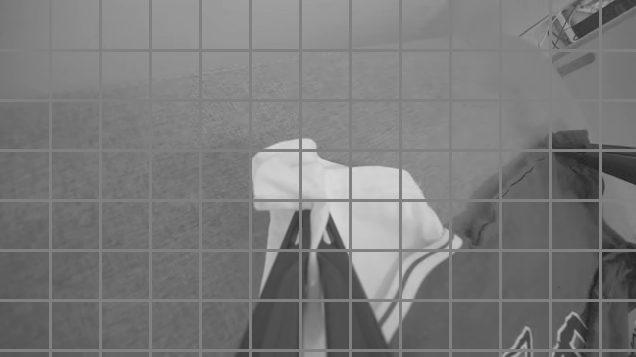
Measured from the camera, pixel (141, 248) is 0.115 meters away.
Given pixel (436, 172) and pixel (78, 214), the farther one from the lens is pixel (436, 172).
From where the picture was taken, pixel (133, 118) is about 0.136 meters away.
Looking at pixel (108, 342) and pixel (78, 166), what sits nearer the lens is pixel (108, 342).
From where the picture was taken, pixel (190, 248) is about 0.121 meters away.
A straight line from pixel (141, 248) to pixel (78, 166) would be 0.055 meters long.
